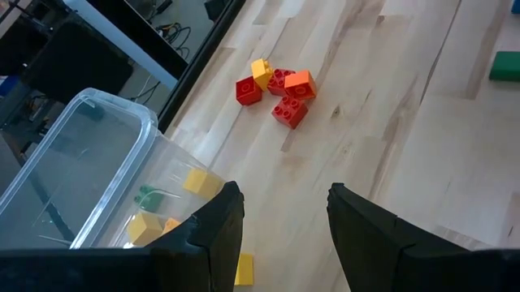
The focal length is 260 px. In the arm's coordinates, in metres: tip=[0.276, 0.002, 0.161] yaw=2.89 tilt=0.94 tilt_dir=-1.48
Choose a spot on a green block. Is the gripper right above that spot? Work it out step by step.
Green block: at (506, 64)
Going straight down, the gripper lands at: (351, 251)
Error right in the image ≈ 0.170 m
Error up in the image ≈ 0.152 m
Image right, in the arm's axes = (cos(yaw), sin(yaw)) = (cos(2.89), sin(2.89)) = (-0.969, 0.249)
Image up, in the arm's axes = (-sin(yaw), cos(yaw)) = (-0.249, -0.969)
Move = error right × image right + error up × image up = 0.170 × (-0.969, 0.249) + 0.152 × (-0.249, -0.969) = (-0.203, -0.105) m
Goal = tip + move = (0.276, 0.002) + (-0.203, -0.105) = (0.073, -0.103) m
Distance to move = √((-0.203)² + (-0.105)²) = 0.229 m
Lined up (within 0.02 m)? 0.229 ≥ 0.02, so no
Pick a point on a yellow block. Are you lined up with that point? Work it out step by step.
Yellow block: at (261, 68)
Going straight down, the gripper lands at: (351, 251)
Error right in the image ≈ -0.078 m
Error up in the image ≈ 0.240 m
Image right, in the arm's axes = (cos(yaw), sin(yaw)) = (cos(2.89), sin(2.89)) = (-0.969, 0.249)
Image up, in the arm's axes = (-sin(yaw), cos(yaw)) = (-0.249, -0.969)
Move = error right × image right + error up × image up = -0.078 × (-0.969, 0.249) + 0.240 × (-0.249, -0.969) = (0.016, -0.252) m
Goal = tip + move = (0.276, 0.002) + (0.016, -0.252) = (0.292, -0.250) m
Distance to move = √(0.016² + (-0.252)²) = 0.253 m
Lined up (within 0.02 m)? 0.253 ≥ 0.02, so no
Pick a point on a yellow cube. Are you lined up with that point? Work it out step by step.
Yellow cube: at (203, 183)
Going straight down, the gripper lands at: (351, 251)
Error right in the image ≈ -0.161 m
Error up in the image ≈ 0.086 m
Image right, in the arm's axes = (cos(yaw), sin(yaw)) = (cos(2.89), sin(2.89)) = (-0.969, 0.249)
Image up, in the arm's axes = (-sin(yaw), cos(yaw)) = (-0.249, -0.969)
Move = error right × image right + error up × image up = -0.161 × (-0.969, 0.249) + 0.086 × (-0.249, -0.969) = (0.135, -0.123) m
Goal = tip + move = (0.276, 0.002) + (0.135, -0.123) = (0.411, -0.121) m
Distance to move = √(0.135² + (-0.123)²) = 0.183 m
Lined up (within 0.02 m)? 0.183 ≥ 0.02, so no
